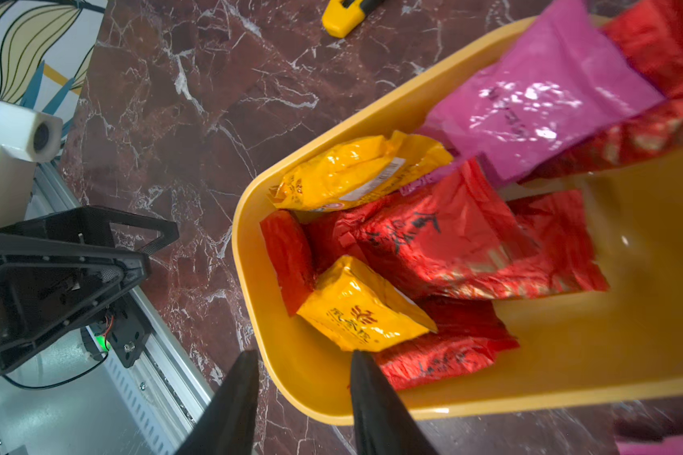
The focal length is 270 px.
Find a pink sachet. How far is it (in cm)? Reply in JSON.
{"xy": [561, 87], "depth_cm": 11.5}
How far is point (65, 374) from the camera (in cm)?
45.8
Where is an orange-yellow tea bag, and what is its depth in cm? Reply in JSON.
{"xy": [356, 307], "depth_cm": 16.0}
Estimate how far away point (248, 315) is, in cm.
28.8
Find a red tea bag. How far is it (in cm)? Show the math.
Pixel: (289, 251)
Edges: (275, 211), (305, 300)
Size in pixels = sqrt((305 - 275)**2 + (300 - 211)**2) = 94 px
Real size ~ 5.5 cm
Distance = focal length * real size / size in pixels = 270 * 5.5 / 94 = 15.8 cm
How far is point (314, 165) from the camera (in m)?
0.168
